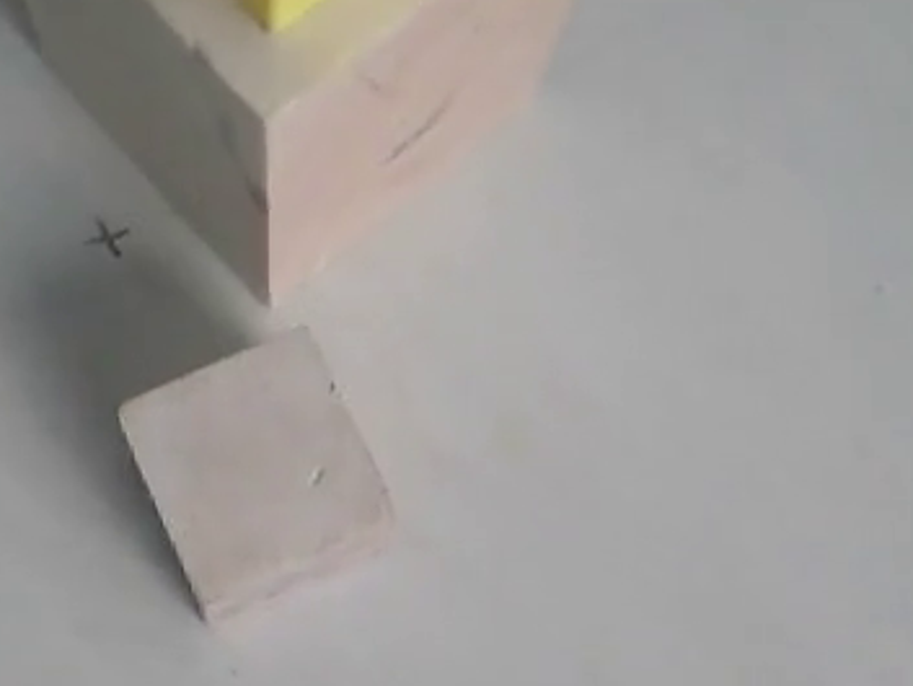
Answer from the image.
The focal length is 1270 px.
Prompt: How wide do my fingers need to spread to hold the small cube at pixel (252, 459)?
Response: 1.5 in.

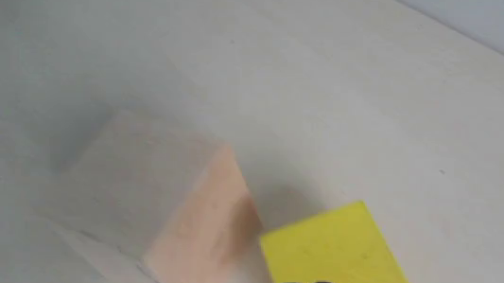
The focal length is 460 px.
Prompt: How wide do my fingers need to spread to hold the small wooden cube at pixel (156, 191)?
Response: 3.1 in.

